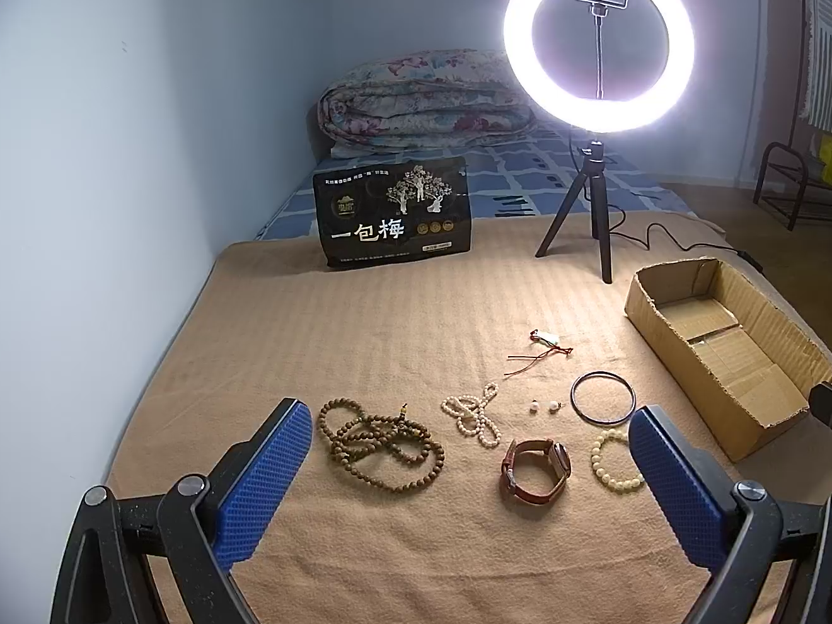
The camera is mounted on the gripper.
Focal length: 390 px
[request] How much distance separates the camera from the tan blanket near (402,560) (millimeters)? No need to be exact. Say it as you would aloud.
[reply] Two hundred fifty millimetres.
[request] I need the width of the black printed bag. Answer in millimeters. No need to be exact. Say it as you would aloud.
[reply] One hundred fifty millimetres.
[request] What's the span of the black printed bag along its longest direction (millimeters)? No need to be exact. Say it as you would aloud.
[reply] Two hundred thirty-eight millimetres.
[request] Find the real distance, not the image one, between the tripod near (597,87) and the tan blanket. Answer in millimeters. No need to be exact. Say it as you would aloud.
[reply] Five hundred sixty-five millimetres.
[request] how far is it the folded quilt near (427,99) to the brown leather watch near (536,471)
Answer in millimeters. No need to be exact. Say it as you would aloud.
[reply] One thousand one hundred twenty-four millimetres.
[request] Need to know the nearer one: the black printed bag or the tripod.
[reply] The tripod.
